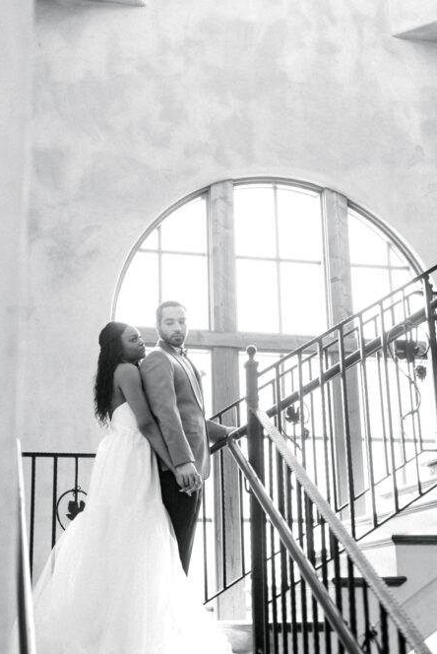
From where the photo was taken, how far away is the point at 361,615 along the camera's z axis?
3845 millimetres

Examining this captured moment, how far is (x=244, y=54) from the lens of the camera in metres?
7.19

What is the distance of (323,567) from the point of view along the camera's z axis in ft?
10.6

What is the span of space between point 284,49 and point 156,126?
120 cm

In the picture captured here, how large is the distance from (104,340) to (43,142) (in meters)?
2.93

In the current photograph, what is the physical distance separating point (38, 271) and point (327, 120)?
2.41 meters

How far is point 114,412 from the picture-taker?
12.6 ft

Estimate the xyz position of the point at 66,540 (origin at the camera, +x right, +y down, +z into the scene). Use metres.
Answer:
(-0.55, 0.76, 3.50)

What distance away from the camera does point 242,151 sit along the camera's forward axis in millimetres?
6963

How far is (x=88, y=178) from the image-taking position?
656cm

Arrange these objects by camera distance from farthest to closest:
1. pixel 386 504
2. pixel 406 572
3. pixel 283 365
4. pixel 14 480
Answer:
pixel 283 365 > pixel 386 504 > pixel 406 572 > pixel 14 480

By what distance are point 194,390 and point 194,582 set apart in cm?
252

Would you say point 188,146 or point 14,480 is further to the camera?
point 188,146

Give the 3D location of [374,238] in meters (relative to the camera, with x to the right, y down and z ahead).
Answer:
(1.12, -0.63, 7.14)

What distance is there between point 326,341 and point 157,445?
3306mm

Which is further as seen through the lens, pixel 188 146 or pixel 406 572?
pixel 188 146

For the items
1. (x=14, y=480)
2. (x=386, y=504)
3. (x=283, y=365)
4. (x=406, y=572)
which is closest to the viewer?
(x=14, y=480)

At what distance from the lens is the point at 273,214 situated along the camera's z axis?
23.2 ft

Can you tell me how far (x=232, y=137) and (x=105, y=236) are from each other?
122 centimetres

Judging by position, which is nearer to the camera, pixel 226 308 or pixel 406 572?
pixel 406 572

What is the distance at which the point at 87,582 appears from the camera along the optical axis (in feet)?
10.7

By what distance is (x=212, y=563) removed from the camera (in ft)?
20.5

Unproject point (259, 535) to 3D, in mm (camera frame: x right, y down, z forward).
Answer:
(154, 782, 3688)
